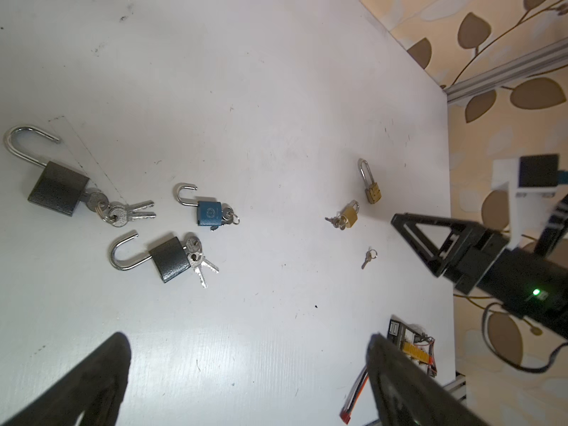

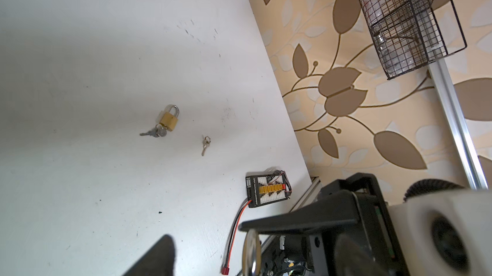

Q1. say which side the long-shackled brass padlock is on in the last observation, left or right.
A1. Left.

